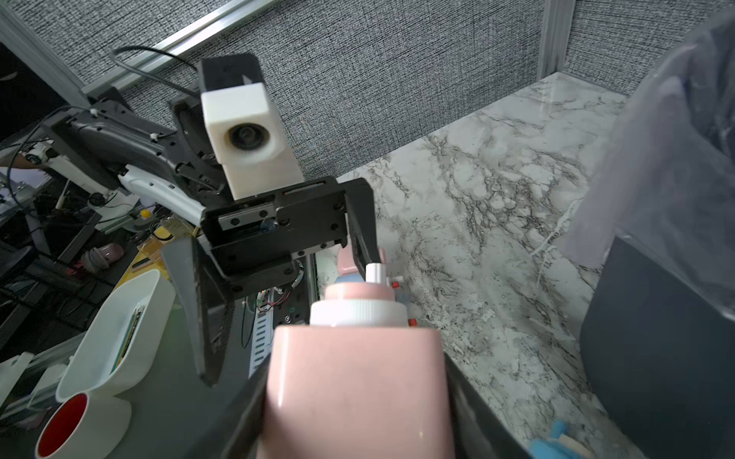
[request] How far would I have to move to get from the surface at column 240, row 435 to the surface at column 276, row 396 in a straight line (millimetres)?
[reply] 11 mm
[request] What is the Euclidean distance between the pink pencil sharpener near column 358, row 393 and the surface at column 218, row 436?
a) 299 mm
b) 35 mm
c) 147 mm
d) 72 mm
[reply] b
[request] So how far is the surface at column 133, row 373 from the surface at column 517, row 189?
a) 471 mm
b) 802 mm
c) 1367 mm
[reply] b
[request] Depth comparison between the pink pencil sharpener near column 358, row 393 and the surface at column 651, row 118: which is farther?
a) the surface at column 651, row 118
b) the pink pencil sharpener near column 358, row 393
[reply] a
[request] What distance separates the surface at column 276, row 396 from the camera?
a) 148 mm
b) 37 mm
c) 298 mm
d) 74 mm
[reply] d
